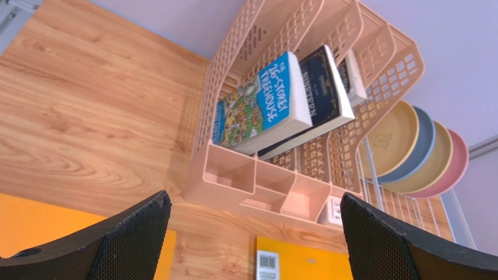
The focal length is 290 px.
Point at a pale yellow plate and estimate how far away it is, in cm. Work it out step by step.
Location: (427, 174)
Edges: (401, 193), (450, 134)
Apparent size = sqrt((450 - 401)**2 + (193 - 134)**2) = 77 px
Actual size ~ 16.9 cm
Distance from the camera = focal length * actual size / apparent size = 290 * 16.9 / 77 = 63.6 cm
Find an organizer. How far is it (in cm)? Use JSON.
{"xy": [279, 189], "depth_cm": 54.1}
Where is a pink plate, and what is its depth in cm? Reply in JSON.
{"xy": [452, 176], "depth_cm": 67.9}
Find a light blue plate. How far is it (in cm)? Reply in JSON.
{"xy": [417, 158], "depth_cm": 63.2}
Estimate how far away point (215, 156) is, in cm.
47.2
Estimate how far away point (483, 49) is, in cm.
61.1
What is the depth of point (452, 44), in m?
0.603
